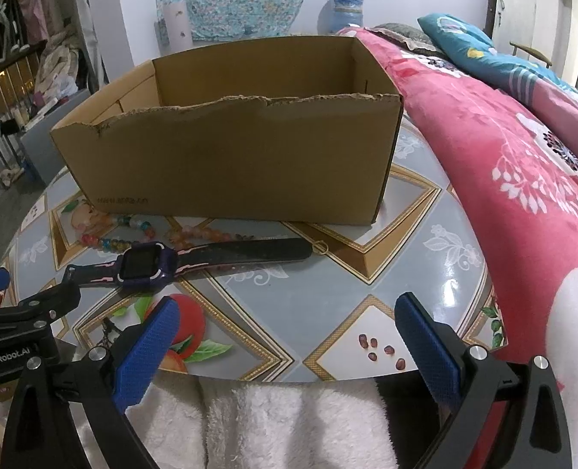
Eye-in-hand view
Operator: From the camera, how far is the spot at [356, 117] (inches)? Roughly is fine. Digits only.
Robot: 6
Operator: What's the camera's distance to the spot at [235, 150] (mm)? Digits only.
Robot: 171
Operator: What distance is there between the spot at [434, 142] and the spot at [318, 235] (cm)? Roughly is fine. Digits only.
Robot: 24
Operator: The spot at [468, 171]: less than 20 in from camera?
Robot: Yep
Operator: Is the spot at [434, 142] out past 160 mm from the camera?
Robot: Yep
